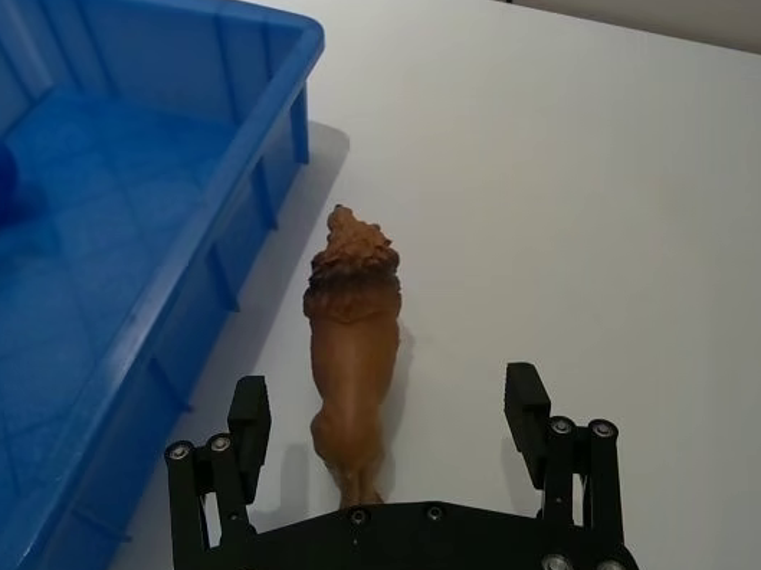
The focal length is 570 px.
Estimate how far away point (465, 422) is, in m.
0.226
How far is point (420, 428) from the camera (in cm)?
22.4
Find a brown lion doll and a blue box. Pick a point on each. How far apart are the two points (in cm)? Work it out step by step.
Brown lion doll: pixel (351, 301), depth ≈ 18.5 cm
Blue box: pixel (147, 105), depth ≈ 31.7 cm
Difference across the image ≈ 15.3 cm
Depth difference = 31.7 - 18.5 = 13.2 cm
Distance = √(difference across the image² + depth difference²) = √(15.3² + 13.2²) = 20.2 cm
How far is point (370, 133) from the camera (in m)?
0.323
